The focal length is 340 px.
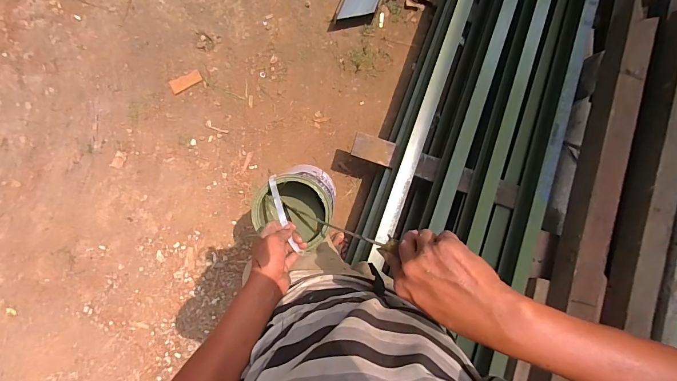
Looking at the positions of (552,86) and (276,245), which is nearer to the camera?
(276,245)

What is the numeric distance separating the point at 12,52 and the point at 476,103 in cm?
176.3

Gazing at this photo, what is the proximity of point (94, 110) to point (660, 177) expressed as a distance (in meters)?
2.098

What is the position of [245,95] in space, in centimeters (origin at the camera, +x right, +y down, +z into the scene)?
(-38.4, -39.3, 138.9)

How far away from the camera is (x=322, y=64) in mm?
1446

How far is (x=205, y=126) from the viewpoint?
135.5 centimetres

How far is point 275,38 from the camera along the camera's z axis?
1.442 m

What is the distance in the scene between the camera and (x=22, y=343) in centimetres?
120.2

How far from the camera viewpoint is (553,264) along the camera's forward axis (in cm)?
119.2

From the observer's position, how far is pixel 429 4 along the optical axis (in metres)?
1.511

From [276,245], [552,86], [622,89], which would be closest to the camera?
[276,245]

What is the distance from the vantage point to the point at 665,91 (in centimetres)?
123.5

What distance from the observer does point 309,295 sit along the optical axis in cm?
53.0

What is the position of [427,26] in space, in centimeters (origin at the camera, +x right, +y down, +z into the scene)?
(40.2, -74.1, 152.2)

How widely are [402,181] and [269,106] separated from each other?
664 millimetres

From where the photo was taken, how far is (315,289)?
531 mm

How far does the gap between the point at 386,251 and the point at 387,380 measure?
0.671 ft

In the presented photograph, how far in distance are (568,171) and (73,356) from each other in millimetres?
2017

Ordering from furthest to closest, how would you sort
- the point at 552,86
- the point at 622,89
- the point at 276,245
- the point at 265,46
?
1. the point at 265,46
2. the point at 552,86
3. the point at 622,89
4. the point at 276,245

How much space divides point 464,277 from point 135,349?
1366 millimetres

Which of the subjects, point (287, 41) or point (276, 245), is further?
point (287, 41)

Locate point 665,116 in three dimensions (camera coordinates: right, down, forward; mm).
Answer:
(1170, -265, 1202)

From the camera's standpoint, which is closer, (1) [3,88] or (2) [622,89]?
(2) [622,89]
